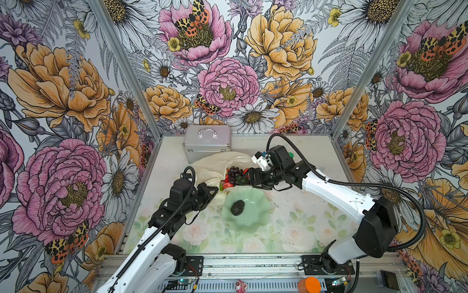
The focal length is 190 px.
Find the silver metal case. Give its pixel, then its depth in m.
(199, 141), 1.009 m
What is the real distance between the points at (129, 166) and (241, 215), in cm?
62.7
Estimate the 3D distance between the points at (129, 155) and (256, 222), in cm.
72.1
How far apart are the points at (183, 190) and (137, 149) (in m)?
0.620
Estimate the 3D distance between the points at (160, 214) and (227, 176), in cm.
44.8
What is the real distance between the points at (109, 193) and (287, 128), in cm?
106.6
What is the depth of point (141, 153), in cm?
108.6
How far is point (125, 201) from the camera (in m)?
0.917
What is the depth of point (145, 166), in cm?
112.4
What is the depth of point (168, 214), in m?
0.559
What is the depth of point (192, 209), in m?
0.641
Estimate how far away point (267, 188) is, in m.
0.738
